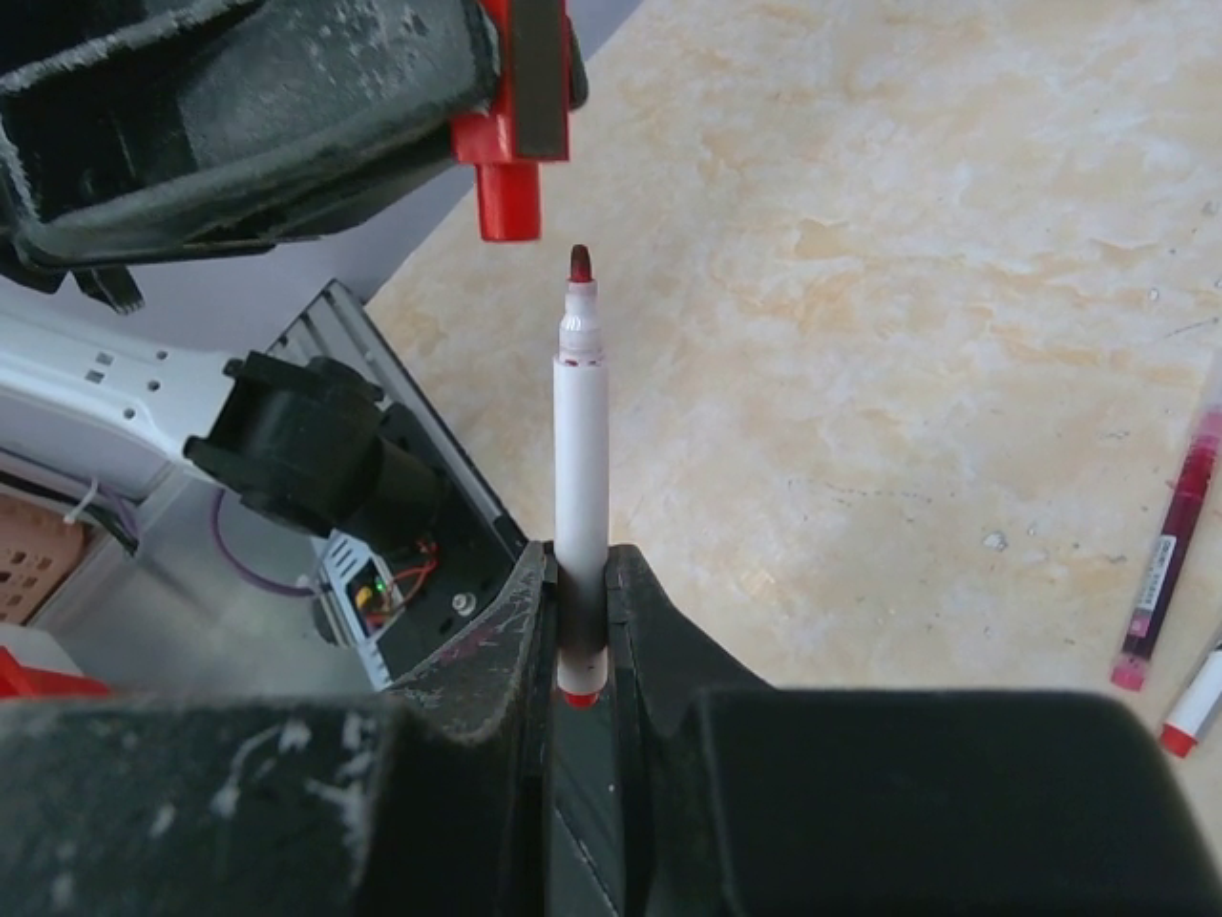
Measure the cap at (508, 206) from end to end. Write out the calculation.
Real size ~ 1.0 cm
Edges: (506, 163), (511, 242)
Size in pixels = sqrt((511 - 506)**2 + (242 - 163)**2) = 79 px
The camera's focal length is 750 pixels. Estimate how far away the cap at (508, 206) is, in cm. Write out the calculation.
Depth = focal length * real size / size in pixels = 750 * 1.0 / 79 = 9.5 cm
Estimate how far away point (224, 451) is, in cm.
37.0
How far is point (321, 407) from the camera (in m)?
0.39
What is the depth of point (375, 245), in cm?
69.1
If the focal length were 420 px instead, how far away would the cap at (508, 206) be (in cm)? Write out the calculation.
Depth = focal length * real size / size in pixels = 420 * 1.0 / 79 = 5.3 cm
